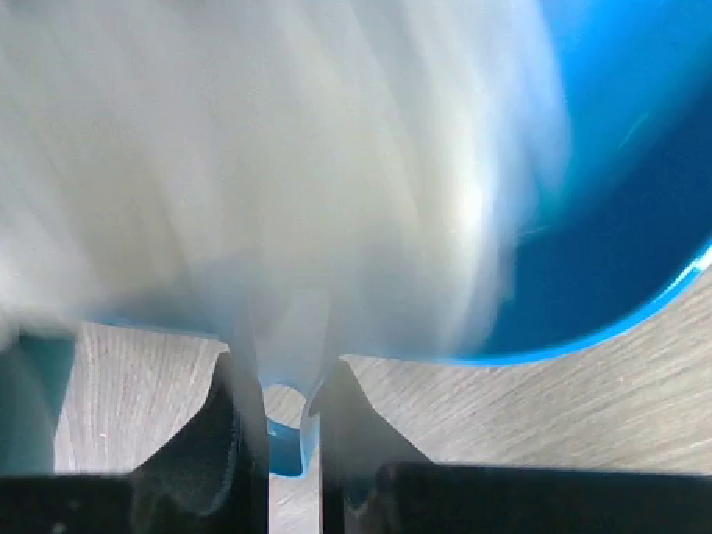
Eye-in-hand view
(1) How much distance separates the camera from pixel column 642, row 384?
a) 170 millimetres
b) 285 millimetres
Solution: a
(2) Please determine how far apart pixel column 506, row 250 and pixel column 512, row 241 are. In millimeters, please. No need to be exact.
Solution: 2 millimetres
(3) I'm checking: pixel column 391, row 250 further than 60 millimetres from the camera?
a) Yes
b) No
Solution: a
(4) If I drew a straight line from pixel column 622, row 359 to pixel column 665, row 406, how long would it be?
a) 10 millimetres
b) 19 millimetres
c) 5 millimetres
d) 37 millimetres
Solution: d
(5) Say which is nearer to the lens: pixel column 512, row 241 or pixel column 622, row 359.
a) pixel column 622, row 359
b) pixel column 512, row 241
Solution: b
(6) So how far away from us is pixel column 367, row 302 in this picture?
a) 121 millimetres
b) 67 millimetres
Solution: a
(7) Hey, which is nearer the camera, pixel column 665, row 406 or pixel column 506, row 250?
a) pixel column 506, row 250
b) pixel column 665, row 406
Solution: a
